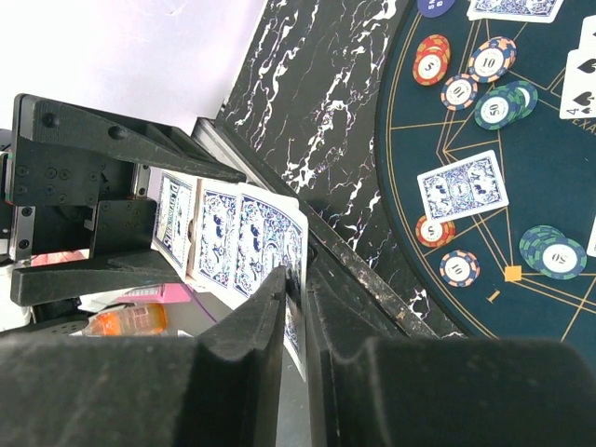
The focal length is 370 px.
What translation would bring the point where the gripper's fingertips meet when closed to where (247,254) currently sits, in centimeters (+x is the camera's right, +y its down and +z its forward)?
(-2.5, -0.6, 3.9)

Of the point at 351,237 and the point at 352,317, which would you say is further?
the point at 351,237

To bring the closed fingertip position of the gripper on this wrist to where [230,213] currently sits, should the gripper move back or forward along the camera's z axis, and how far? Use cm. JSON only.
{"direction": "forward", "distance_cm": 5.0}

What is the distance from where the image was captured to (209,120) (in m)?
0.767

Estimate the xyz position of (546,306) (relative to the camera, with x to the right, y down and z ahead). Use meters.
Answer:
(0.251, 0.081, 0.366)

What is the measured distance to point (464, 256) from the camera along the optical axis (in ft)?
1.347

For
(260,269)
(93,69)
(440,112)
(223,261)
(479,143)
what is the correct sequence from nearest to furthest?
(260,269) → (223,261) → (479,143) → (440,112) → (93,69)

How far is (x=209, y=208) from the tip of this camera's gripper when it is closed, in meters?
0.087

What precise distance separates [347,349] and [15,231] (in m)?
0.224

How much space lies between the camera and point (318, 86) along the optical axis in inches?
21.86

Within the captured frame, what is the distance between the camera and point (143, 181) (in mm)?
275

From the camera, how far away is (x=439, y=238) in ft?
1.407

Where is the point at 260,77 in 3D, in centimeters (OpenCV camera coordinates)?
(-6.7, -26.4, 64.3)

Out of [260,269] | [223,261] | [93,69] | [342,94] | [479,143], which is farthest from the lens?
[93,69]

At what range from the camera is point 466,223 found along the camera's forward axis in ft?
1.363

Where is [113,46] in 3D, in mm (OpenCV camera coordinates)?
(-298, -291, 581)

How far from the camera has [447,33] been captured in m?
0.420

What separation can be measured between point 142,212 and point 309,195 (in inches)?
13.20

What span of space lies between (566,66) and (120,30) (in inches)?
23.84

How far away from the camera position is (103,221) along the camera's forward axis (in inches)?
9.81

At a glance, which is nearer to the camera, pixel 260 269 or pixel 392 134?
pixel 260 269

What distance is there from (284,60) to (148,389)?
639mm

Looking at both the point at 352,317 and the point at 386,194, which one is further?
the point at 386,194

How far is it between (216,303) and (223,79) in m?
0.453

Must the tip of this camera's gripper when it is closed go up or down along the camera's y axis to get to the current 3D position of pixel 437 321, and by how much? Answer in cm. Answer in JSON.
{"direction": "down", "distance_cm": 9.7}

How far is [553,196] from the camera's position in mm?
358

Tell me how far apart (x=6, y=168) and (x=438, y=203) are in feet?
1.312
